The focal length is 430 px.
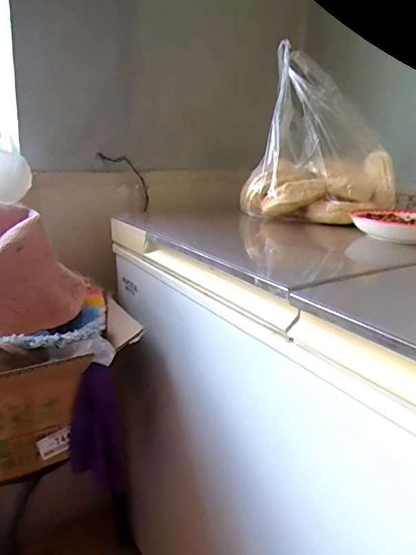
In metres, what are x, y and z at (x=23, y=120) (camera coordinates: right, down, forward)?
(-0.355, -0.302, 0.835)

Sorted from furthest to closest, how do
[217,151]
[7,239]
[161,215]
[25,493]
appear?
1. [217,151]
2. [161,215]
3. [25,493]
4. [7,239]

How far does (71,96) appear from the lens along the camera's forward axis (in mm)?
907

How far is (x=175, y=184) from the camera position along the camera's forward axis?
3.537 ft

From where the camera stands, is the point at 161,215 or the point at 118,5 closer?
the point at 118,5

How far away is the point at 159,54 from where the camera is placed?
0.99 metres

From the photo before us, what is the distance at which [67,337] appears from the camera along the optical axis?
61.8cm

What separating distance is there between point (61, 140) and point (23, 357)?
507 mm

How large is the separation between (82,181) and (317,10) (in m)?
0.75

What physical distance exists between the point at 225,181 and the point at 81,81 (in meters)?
0.44

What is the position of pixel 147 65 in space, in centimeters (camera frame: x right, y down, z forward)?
(-13.6, -47.9, 97.8)

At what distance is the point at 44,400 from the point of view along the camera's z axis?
657 mm

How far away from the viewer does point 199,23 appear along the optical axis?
1043mm

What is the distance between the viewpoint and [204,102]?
3.671ft

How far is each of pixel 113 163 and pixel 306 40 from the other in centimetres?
61.9

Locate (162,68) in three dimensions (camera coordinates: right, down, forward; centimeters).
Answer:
(-10.5, -48.8, 101.3)

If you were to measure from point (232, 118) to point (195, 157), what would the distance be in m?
0.15

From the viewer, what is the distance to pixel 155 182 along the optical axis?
103.8 cm

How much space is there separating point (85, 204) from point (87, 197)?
0.02 metres

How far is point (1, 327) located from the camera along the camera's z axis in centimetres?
63.4

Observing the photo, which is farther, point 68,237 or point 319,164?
point 68,237

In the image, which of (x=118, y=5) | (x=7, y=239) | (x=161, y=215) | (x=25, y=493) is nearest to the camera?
(x=7, y=239)

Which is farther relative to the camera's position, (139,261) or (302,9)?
(302,9)
